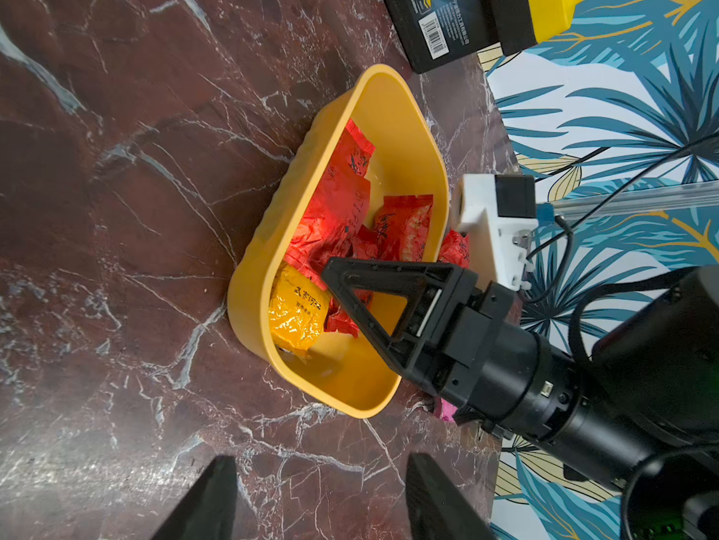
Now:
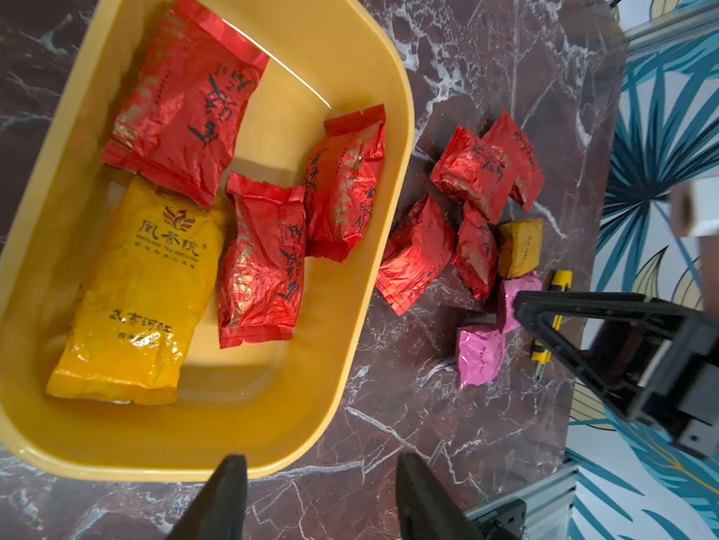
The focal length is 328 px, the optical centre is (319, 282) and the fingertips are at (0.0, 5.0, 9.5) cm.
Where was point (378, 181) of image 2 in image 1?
[424, 240]
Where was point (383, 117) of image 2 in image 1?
[432, 202]
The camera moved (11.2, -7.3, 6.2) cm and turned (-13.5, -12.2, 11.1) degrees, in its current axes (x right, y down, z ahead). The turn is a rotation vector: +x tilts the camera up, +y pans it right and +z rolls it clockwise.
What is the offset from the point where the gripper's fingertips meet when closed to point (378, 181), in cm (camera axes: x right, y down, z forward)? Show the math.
Same point in image 1: (424, 240)
Lens distortion: small
Corrected for the turn = (424, 240) rotated by (13.5, 12.2, -11.1) degrees = (499, 118)
Parallax in x = 499 - 378 = 121 px
Pixels from centre = 499 - 319 = 180 px
Depth = (focal length * move right - pixels from centre * move ahead) / parallax = (328 * 11.2 - 180 * 6.2) / 121 = (3673.6 - 1116) / 121 = 2557.6 / 121 = 21.1 cm
Right of the camera ≈ 3.8 cm
Down from the camera ≈ -6.1 cm
Offset = (right, down, depth) - fingertips = (3.8, -6.1, 21.1) - (0.0, 5.0, 9.5) = (3.8, -11.1, 11.6) cm
Between the fingers? no
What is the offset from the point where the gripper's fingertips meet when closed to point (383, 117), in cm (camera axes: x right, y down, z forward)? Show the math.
Same point in image 1: (432, 202)
Lens distortion: small
Corrected for the turn = (432, 202) rotated by (13.5, 12.2, -11.1) degrees = (505, 66)
Parallax in x = 505 - 383 = 122 px
Pixels from centre = 505 - 319 = 186 px
Depth = (focal length * move right - pixels from centre * move ahead) / parallax = (328 * 11.2 - 186 * 6.2) / 122 = (3673.6 - 1153.2) / 122 = 2520.4 / 122 = 20.7 cm
Right of the camera ≈ 4.0 cm
Down from the camera ≈ -9.8 cm
Offset = (right, down, depth) - fingertips = (4.0, -9.8, 20.7) - (0.0, 5.0, 9.5) = (4.0, -14.8, 11.2) cm
Between the fingers? no
